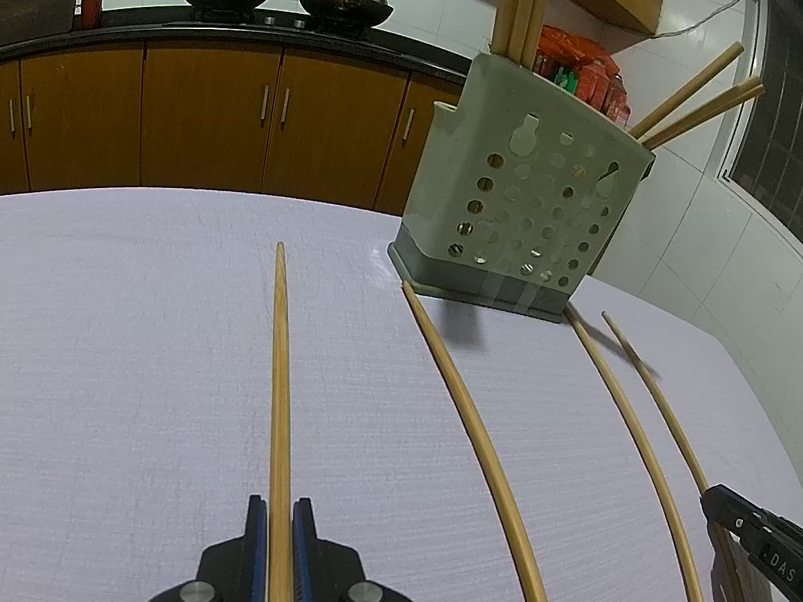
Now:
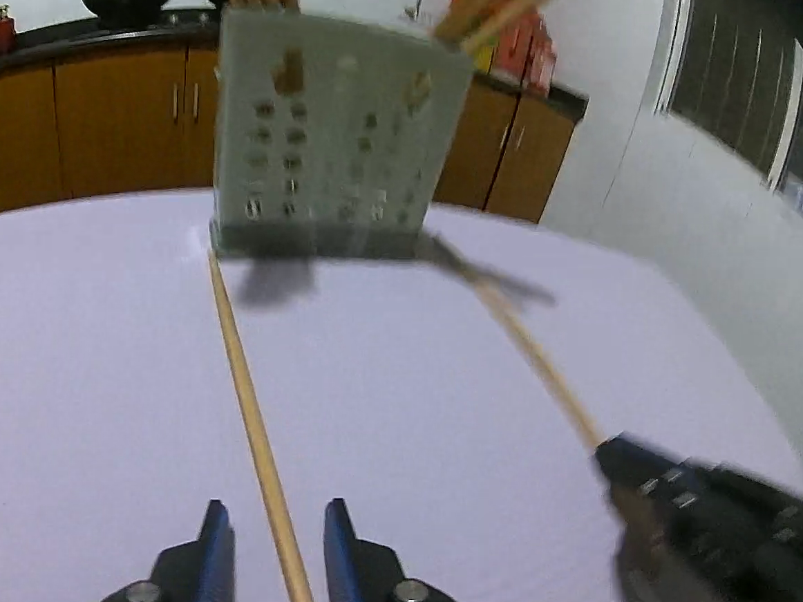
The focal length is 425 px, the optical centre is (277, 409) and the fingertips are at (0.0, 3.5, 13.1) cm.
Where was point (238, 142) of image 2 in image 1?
[465, 184]
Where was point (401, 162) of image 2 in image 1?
[578, 234]
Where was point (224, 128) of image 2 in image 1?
[453, 169]
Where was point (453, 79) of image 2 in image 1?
[635, 172]
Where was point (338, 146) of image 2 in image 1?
[539, 209]
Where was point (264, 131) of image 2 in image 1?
[489, 181]
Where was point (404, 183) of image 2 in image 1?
[574, 252]
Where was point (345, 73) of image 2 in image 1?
[562, 146]
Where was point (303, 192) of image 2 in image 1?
[500, 243]
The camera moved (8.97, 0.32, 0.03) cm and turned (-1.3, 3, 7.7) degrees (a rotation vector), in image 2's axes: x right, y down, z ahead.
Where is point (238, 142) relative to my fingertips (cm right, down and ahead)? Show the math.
Same point in image 1: (465, 184)
Lens distortion: too large to triangulate
Depth ≈ 18.2 cm
Right of the camera ≈ -2.0 cm
Down from the camera ≈ -13.4 cm
Offset = (right, down, depth) − fingertips = (-2.0, -13.4, 18.2) − (0.0, 3.5, 13.1) = (-2.0, -16.9, 5.1) cm
Between the fingers? no
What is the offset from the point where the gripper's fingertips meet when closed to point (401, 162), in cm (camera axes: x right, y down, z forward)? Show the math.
Same point in image 1: (578, 234)
Lens distortion: too large to triangulate
Depth ≈ 20.4 cm
Right of the camera ≈ 7.0 cm
Down from the camera ≈ -14.0 cm
Offset = (right, down, depth) − fingertips = (7.0, -14.0, 20.4) − (0.0, 3.5, 13.1) = (7.0, -17.5, 7.3) cm
Between the fingers? no
